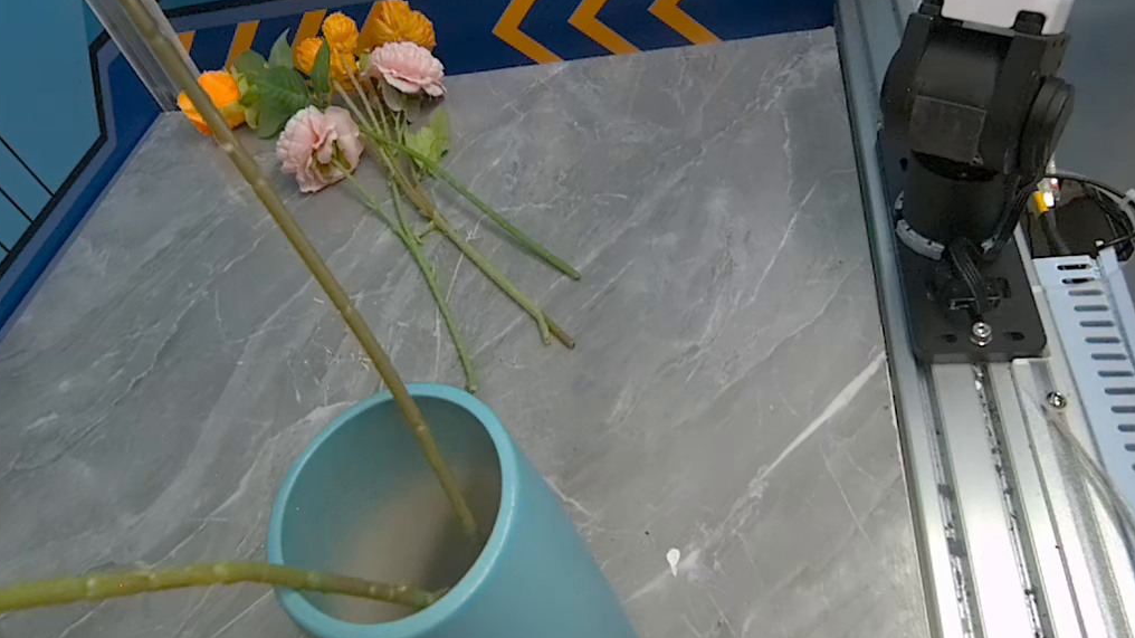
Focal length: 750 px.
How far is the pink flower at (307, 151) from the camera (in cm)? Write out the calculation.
Physical size ≈ 7.1 cm
Edges: (281, 165), (356, 127)
Size in pixels = √((356 − 281)² + (165 − 127)²) = 84 px
Depth = focal length × physical size ÷ size in pixels = 750 × 7.1 ÷ 84 = 63.4 cm
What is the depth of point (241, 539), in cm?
46.8
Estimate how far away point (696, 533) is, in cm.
40.9
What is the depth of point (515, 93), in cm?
70.5
